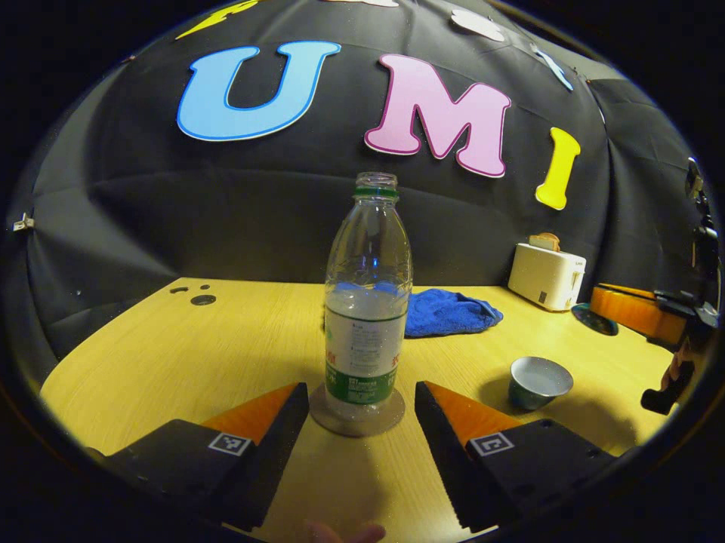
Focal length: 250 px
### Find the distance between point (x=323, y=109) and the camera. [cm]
approximately 35.9 centimeters

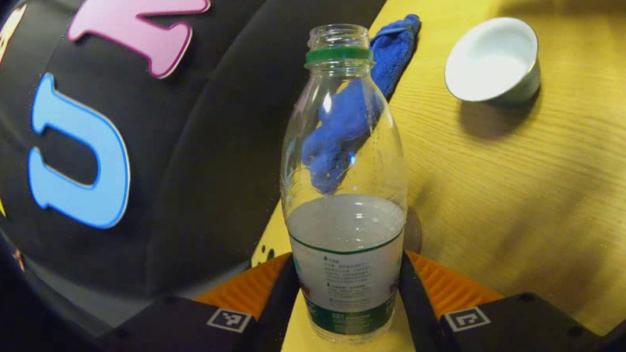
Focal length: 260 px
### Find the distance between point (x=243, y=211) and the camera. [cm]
approximately 58.1 centimeters

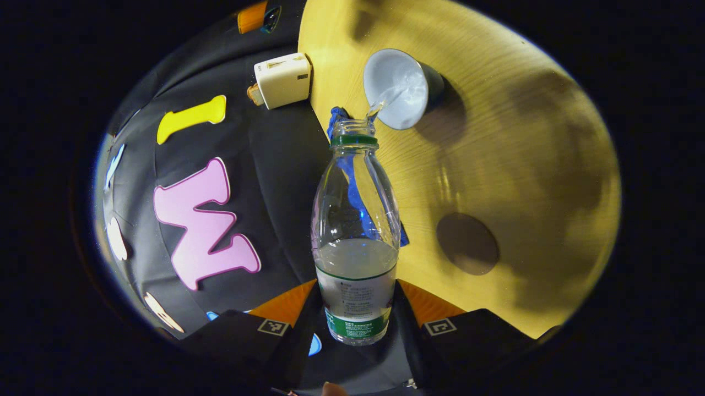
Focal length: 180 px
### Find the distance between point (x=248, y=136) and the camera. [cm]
approximately 44.1 centimeters

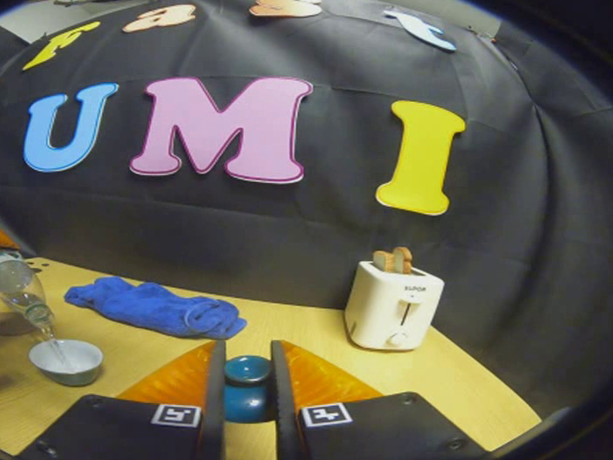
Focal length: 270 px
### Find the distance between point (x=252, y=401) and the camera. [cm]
approximately 9.0 centimeters

